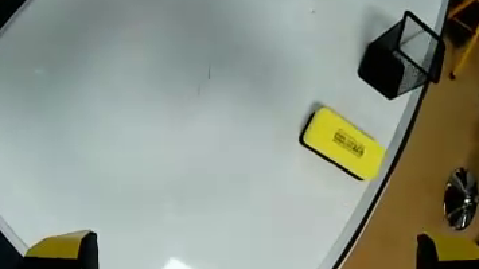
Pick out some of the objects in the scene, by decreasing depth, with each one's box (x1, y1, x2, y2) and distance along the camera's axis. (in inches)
- round metal stool: [444, 168, 479, 230], 51.1 in
- yellow whiteboard eraser: [300, 108, 385, 180], 13.2 in
- black mesh pen holder: [358, 11, 445, 100], 12.3 in

